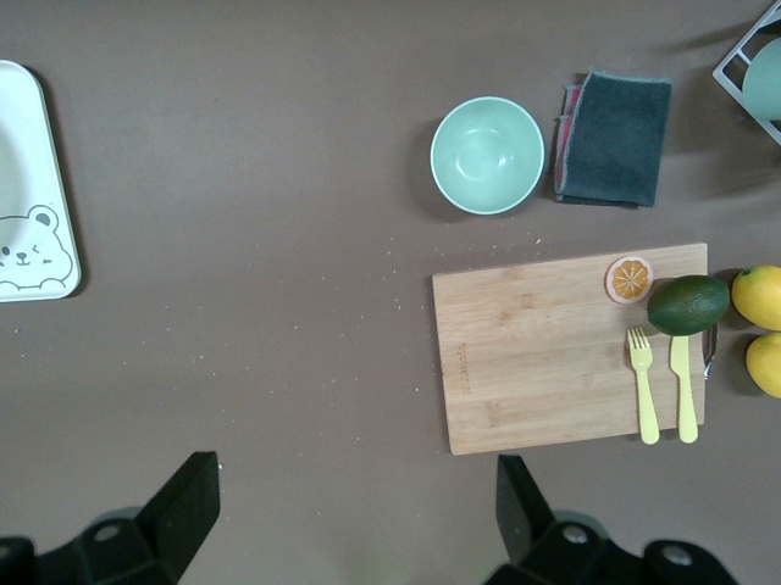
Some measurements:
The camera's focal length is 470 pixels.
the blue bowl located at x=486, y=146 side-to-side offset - 118 mm to the right.
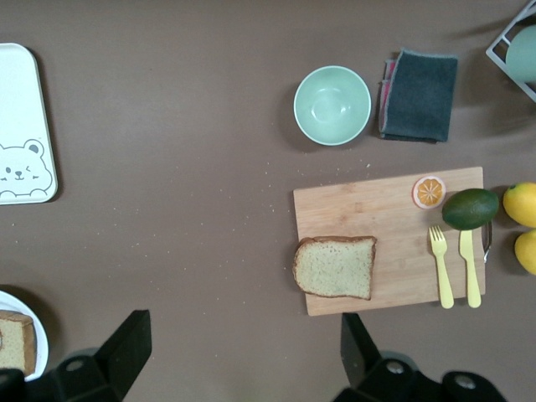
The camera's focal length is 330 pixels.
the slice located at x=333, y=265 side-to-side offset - 126 mm to the right.
